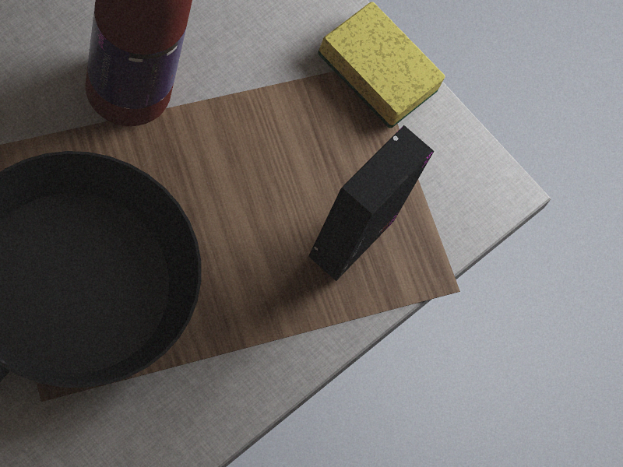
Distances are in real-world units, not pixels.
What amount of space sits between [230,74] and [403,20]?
86.6 centimetres

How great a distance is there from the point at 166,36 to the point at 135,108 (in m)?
0.144

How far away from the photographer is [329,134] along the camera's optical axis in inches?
70.09

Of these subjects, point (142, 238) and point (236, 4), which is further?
point (236, 4)

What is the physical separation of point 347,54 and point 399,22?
843 millimetres

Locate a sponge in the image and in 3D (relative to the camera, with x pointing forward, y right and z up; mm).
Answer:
(381, 64), at (1783, 72, 174)

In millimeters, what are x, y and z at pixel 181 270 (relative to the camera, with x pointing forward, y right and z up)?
(1672, -127, -36)

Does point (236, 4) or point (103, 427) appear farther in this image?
point (236, 4)

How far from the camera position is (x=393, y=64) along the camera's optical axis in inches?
70.30

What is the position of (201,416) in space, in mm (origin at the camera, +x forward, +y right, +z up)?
(1644, -105, -174)

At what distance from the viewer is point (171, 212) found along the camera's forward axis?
167.8 cm

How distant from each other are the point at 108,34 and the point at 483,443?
3.316ft

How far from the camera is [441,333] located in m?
2.427

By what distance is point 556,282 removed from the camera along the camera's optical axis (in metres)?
2.489

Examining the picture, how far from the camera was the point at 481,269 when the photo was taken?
8.123 feet

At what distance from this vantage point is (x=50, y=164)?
1.674 meters

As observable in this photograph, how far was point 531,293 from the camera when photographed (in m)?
2.475
